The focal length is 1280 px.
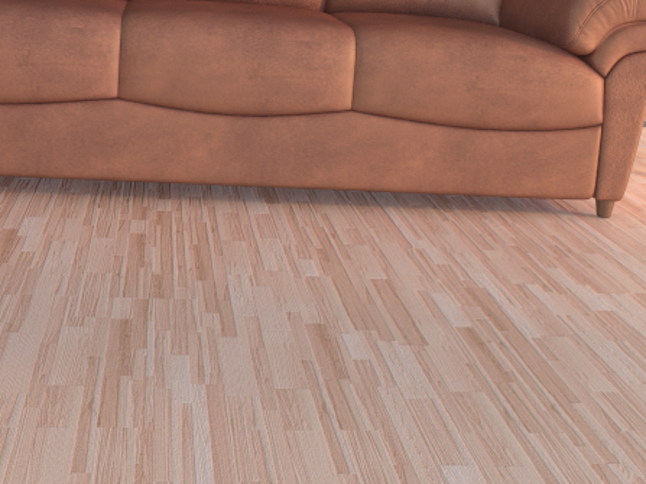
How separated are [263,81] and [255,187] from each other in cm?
41

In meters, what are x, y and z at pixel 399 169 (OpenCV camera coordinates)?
(0.19, -0.18, 3.15)

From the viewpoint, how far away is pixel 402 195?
11.1 ft

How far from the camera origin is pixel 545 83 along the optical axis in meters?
3.12

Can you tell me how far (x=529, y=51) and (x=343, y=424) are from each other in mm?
1575

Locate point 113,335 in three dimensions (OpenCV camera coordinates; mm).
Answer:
(-342, 152, 2121)

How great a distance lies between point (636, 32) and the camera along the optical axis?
3.14 meters

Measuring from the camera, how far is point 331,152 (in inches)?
123

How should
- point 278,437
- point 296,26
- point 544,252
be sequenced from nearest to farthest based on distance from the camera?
point 278,437, point 544,252, point 296,26

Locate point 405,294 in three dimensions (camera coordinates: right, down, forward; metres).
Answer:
(0.16, 0.10, 2.47)

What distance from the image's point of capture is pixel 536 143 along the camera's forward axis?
10.4ft

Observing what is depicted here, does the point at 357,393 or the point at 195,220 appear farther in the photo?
the point at 195,220

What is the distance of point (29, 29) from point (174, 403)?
4.58ft

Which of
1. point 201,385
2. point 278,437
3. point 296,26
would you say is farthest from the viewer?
point 296,26

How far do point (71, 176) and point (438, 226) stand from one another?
881 millimetres

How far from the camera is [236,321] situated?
7.35ft

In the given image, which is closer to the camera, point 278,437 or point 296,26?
point 278,437

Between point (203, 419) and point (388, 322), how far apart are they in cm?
57

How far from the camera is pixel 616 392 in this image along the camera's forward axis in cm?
202

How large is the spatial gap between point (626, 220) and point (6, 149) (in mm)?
1549

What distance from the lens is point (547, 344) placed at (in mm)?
2226

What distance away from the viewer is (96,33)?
298 cm

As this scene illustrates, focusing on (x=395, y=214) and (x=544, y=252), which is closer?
(x=544, y=252)
